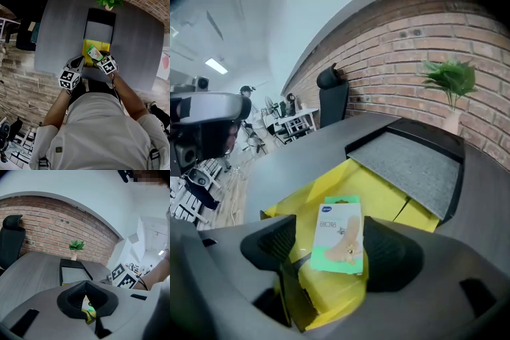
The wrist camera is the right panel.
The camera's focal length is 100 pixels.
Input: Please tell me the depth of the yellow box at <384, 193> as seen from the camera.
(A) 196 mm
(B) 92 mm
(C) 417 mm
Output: A
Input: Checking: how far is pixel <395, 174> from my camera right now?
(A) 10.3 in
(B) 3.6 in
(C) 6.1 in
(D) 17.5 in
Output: C
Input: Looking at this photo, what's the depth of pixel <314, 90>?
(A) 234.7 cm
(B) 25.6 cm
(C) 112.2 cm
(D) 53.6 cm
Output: C
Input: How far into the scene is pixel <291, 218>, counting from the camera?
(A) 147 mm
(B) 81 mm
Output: B
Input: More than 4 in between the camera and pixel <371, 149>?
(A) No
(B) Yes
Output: B
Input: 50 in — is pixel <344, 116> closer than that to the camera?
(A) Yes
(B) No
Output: A
